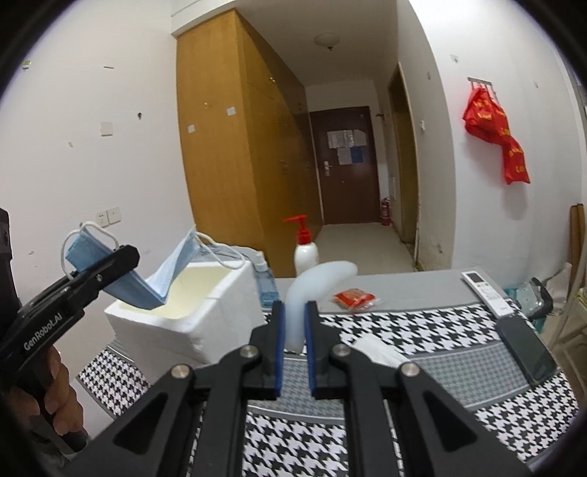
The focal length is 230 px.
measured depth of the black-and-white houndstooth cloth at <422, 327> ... 34 centimeters
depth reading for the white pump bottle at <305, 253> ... 41 centimeters
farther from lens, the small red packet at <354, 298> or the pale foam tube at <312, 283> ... the small red packet
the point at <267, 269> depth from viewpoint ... 48 centimeters
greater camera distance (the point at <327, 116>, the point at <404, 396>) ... the point at <327, 116>
